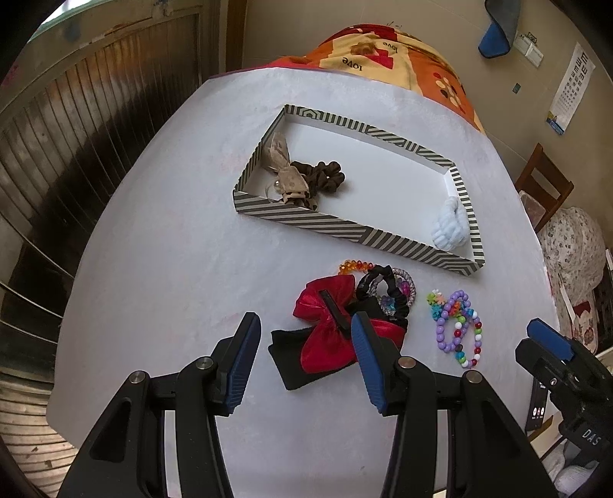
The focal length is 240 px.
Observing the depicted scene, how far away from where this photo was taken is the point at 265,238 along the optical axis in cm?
25.3

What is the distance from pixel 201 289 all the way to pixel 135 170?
0.745 ft

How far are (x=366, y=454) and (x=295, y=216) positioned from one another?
0.260 m

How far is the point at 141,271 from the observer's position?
20.9cm

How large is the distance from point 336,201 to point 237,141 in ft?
0.600

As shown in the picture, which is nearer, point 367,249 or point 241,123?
point 367,249

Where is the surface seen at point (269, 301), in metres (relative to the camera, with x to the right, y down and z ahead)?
(-0.035, 0.043, 0.222)

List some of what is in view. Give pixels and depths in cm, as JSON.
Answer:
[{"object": "red bow", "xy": [326, 329], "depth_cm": 17.8}]

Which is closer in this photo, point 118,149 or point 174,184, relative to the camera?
point 174,184

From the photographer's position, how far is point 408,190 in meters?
0.336

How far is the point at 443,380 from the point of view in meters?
0.067

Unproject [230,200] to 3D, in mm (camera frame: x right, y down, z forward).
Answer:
(-93, -69, 269)

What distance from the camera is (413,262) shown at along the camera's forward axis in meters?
0.274

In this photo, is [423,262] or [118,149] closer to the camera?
[423,262]

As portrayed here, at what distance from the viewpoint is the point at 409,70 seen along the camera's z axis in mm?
437

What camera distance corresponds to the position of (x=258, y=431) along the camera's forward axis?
164 millimetres

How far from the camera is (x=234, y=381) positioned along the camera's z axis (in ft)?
0.238

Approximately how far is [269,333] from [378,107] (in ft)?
1.524
